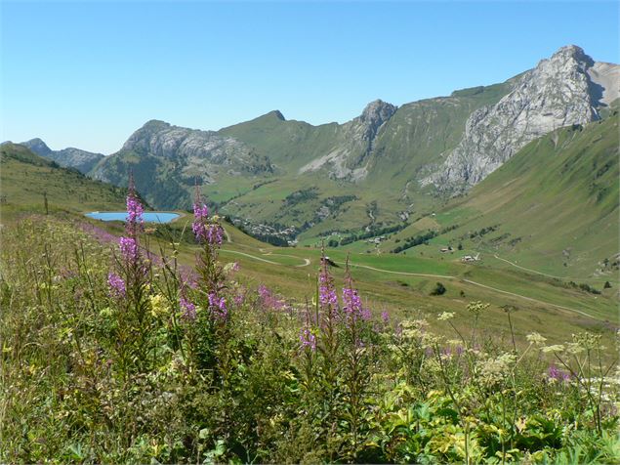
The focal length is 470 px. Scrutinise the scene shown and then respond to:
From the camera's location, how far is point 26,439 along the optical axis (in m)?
5.70

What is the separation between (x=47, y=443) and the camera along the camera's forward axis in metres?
5.27

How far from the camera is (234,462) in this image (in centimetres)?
532

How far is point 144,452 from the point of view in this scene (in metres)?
5.31

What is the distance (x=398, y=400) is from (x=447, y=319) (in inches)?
64.9

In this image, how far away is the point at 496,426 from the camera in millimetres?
6023

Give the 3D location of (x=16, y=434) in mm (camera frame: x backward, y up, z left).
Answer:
(-5605, -2384, 3476)

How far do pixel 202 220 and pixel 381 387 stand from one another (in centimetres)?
415

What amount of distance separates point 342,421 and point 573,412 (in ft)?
11.2

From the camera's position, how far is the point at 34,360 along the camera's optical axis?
733 cm

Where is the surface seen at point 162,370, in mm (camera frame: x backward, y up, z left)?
(-6324, -1843, 1967)

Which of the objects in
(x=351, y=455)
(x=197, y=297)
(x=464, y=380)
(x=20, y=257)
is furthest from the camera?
(x=20, y=257)

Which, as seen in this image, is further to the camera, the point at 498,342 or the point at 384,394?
the point at 498,342

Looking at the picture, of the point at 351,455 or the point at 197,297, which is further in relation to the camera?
the point at 197,297

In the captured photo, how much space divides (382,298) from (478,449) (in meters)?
55.2

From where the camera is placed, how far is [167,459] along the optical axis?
5531 mm

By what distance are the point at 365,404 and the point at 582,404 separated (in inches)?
149

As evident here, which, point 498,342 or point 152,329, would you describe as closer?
point 152,329

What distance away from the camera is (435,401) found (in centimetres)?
688

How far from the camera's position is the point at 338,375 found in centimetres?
625

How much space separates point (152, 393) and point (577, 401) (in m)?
6.44

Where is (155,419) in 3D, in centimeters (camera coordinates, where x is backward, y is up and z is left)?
(-527, -208, 171)

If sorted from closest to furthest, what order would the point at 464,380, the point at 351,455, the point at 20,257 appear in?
the point at 351,455 < the point at 464,380 < the point at 20,257
